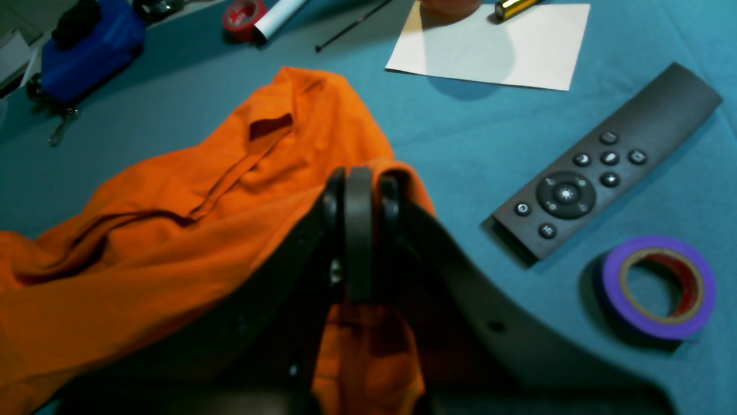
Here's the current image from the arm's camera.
Operator: What's the actual width across the black remote located at x=604, y=167? Reply in plain English.
Robot: The real-world width of the black remote located at x=604, y=167 is close to 4 centimetres.
Operator: Length of the black remote located at x=604, y=167? Reply in plain English.
Robot: Tip to tip, the black remote located at x=604, y=167 measures about 15 centimetres.
Operator: What is the direct line distance between the purple tape roll located at x=659, y=285 and the black remote located at x=604, y=167? Reply in plain English.
Robot: The segment joining the purple tape roll located at x=659, y=285 and the black remote located at x=604, y=167 has a length of 7 centimetres.
Operator: Ranking the purple tape roll located at x=659, y=285 and the white paper located at x=494, y=45 by distance from the camera, which comes out farther? Reply in plain English.
Robot: Between the purple tape roll located at x=659, y=285 and the white paper located at x=494, y=45, the more distant from the lens is the white paper.
